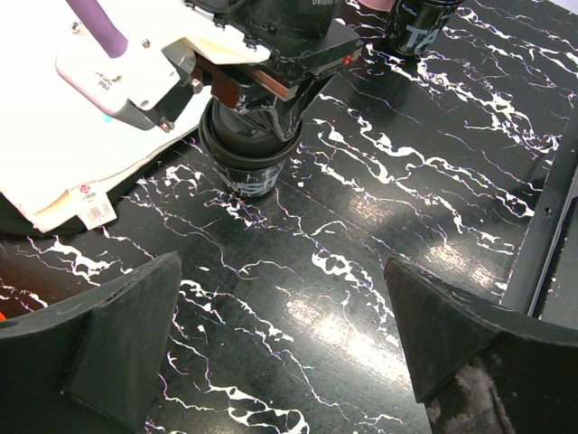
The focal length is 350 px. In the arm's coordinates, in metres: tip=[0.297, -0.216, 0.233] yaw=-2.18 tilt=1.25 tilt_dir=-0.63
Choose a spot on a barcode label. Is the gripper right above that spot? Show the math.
Barcode label: at (95, 212)
Going straight down, the gripper lands at: (270, 322)
Gap right in the image ≈ -0.184 m
Gap up in the image ≈ 0.102 m
Image right, in the arm's axes = (cos(yaw), sin(yaw)) = (cos(-2.18), sin(-2.18)) = (-0.572, -0.820)
Image up, in the arm's axes = (-sin(yaw), cos(yaw)) = (0.820, -0.572)
Move = gap right × image right + gap up × image up = -0.184 × (-0.572, -0.820) + 0.102 × (0.820, -0.572) = (0.189, 0.093) m
Target = tip + move = (0.297, -0.216) + (0.189, 0.093) = (0.486, -0.123) m
Distance to move = √(0.189² + 0.093²) = 0.211 m
Lined up (within 0.02 m)? 0.211 ≥ 0.02, so no
